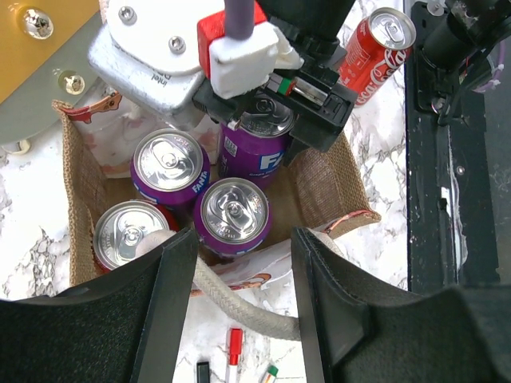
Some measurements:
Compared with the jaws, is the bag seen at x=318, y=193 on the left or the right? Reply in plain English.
Compared with the jaws, the bag seen at x=318, y=193 is off to the right.
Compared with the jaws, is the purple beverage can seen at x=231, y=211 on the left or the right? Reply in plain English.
Compared with the jaws, the purple beverage can seen at x=231, y=211 is off to the left.
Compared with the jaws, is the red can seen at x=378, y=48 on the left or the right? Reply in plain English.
Compared with the jaws, the red can seen at x=378, y=48 is off to the right.
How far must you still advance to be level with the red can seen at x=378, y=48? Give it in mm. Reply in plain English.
Along where the gripper points, the separation between its tips and the red can seen at x=378, y=48 is 241 mm.
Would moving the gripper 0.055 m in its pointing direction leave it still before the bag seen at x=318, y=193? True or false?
true
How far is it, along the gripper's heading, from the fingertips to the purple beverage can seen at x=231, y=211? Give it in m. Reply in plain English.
Ignoring sideways offset, the purple beverage can seen at x=231, y=211 is ahead of the fingertips along the gripper's axis by 0.067 m.
